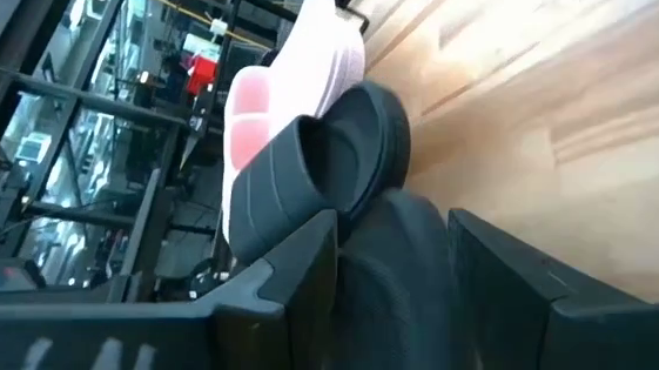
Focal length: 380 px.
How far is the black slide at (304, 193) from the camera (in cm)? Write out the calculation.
Actual span ≈ 12.7 cm
Edge pixels: (238, 257), (400, 102)
Apparent span = √((400 - 238)² + (257 - 102)²) = 224 px
Distance = focal length × actual span / apparent span = 380 × 12.7 / 224 = 21.5 cm
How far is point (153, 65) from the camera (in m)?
3.916
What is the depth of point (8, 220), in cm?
109.0
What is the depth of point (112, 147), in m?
3.538
